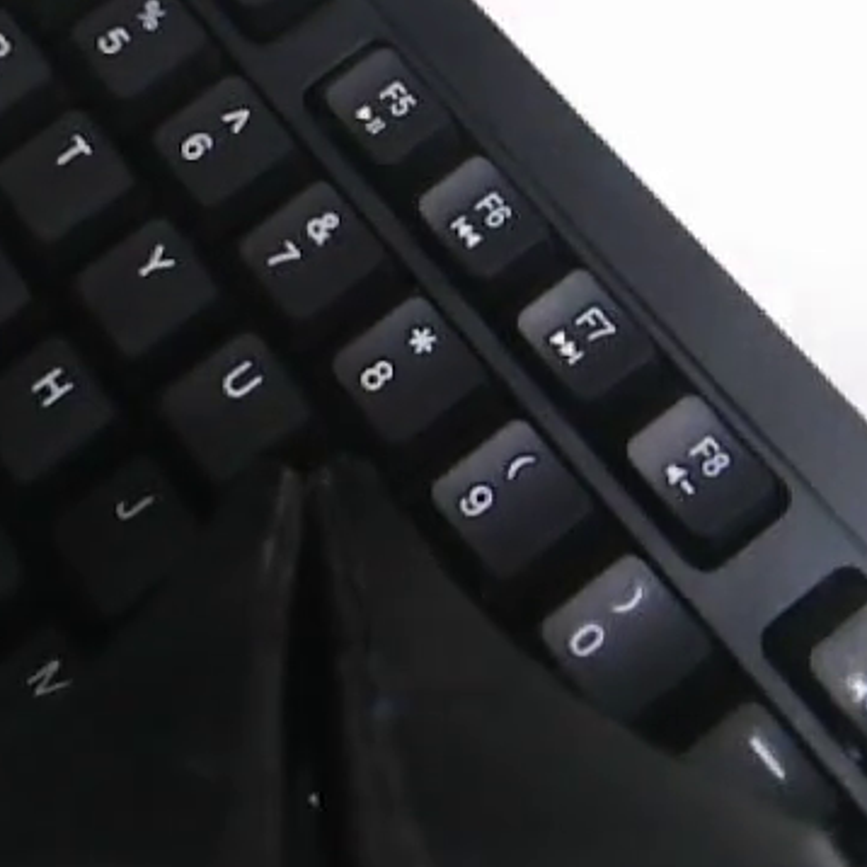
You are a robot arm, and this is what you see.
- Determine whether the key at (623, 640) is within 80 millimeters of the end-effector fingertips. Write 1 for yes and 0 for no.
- 1
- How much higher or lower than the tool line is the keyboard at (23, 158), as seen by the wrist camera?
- Offset is 34 millimeters up.
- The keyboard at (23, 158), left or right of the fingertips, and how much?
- About 35 millimeters left, I think.
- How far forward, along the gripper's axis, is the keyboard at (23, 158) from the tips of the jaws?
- 49 millimeters along the approach axis.
